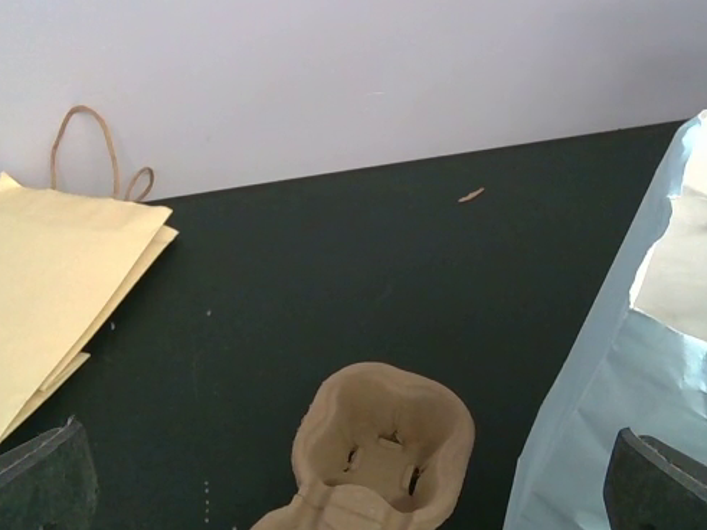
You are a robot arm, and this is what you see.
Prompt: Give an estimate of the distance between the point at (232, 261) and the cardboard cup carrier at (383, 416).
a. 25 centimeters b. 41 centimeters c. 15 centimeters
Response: a

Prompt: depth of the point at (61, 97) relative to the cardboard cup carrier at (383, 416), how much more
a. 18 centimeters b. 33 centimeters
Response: a

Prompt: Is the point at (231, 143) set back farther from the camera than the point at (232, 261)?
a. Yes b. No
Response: a

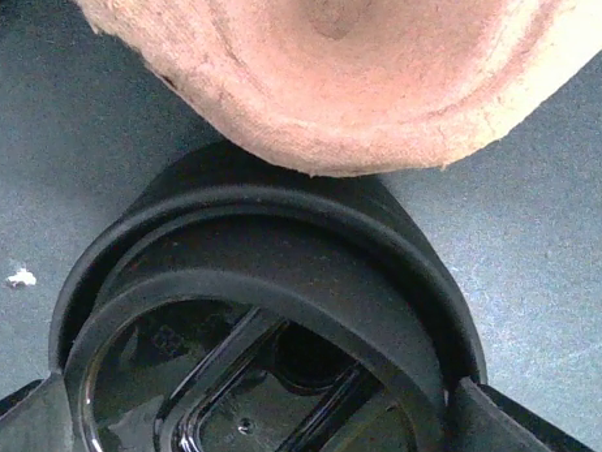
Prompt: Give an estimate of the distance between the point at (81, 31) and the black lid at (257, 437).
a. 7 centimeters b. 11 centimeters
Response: b

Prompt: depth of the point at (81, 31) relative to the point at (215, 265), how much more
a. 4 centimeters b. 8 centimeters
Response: a

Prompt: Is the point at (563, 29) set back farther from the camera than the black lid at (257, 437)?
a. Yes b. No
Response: b

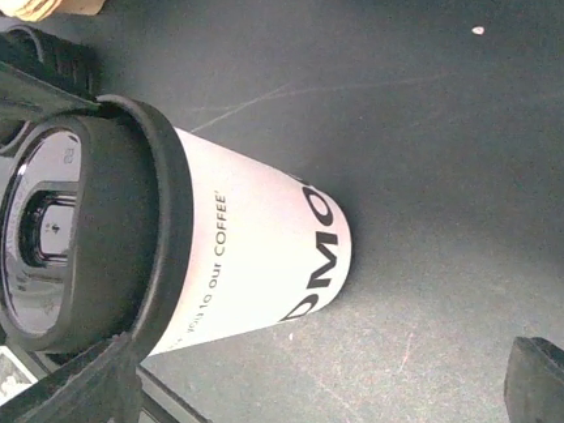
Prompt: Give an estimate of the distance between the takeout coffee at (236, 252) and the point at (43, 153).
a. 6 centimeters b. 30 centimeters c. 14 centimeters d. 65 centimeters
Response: a

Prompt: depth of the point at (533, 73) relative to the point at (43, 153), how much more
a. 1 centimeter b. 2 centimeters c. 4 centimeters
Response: c

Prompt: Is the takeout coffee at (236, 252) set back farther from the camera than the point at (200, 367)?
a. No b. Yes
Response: a

